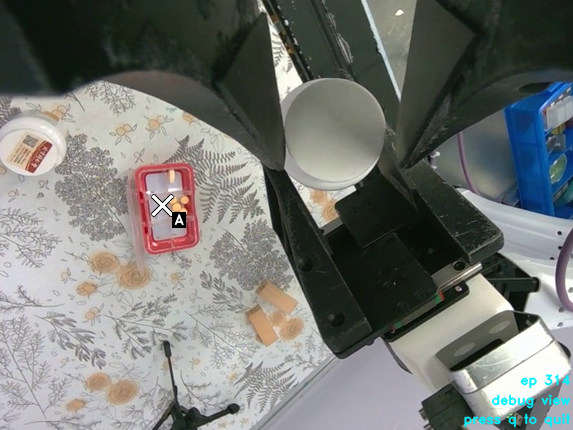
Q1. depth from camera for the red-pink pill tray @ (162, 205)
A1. Depth: 49.0 cm.

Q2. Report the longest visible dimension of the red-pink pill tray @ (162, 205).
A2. About 11.5 cm, I think.

